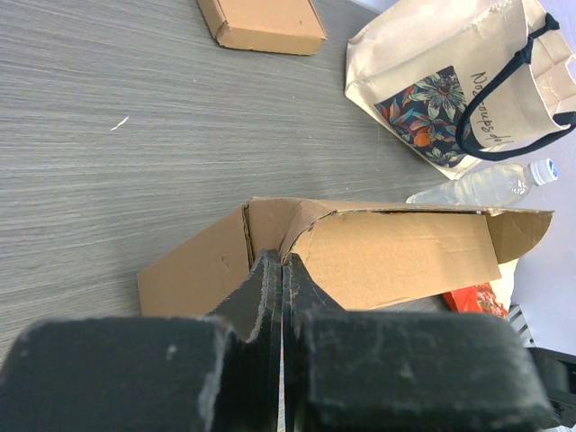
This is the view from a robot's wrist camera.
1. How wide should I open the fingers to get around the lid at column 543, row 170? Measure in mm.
29 mm
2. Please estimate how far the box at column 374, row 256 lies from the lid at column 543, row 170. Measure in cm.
37.3 cm
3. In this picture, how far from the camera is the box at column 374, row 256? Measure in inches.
8.5 in
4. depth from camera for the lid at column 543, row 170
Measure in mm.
451 mm
